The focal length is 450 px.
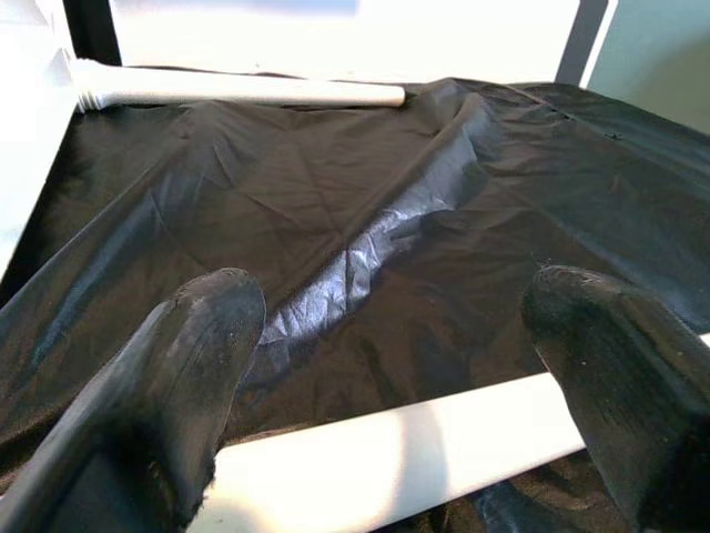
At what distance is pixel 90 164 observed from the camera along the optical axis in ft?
1.062

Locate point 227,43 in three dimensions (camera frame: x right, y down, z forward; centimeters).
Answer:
(-18.1, -30.2, 60.4)

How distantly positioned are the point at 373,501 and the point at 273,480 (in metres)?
0.033

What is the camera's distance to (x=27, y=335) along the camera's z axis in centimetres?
18.6

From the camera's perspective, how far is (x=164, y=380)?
0.061m

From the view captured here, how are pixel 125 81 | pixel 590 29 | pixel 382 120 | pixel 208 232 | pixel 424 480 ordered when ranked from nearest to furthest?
pixel 424 480 < pixel 208 232 < pixel 125 81 < pixel 382 120 < pixel 590 29

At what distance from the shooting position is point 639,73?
2.932 feet

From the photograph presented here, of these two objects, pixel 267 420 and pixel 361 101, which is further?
pixel 361 101

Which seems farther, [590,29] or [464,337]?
[590,29]

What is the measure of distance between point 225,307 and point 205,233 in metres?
0.202

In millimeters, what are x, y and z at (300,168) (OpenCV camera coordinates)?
(-50, -81, 367)

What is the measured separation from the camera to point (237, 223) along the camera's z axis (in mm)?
283

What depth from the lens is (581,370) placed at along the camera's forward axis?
81 millimetres

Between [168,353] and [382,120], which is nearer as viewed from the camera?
[168,353]

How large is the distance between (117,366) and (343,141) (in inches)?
15.58

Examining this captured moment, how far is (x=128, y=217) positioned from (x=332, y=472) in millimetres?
201

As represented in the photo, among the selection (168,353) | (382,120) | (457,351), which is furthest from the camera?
(382,120)

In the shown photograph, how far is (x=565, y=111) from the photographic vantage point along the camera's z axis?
59.3cm

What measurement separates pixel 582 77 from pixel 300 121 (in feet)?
1.819

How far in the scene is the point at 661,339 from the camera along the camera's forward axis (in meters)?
0.065

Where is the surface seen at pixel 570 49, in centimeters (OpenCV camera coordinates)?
(35.2, -36.8, 75.5)

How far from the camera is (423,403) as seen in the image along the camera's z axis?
0.585 feet
